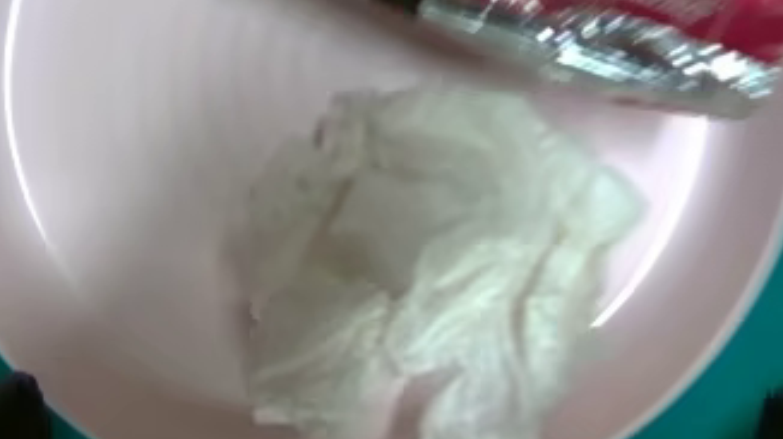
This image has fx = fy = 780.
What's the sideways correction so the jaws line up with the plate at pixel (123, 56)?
62 mm left
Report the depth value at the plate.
175 mm
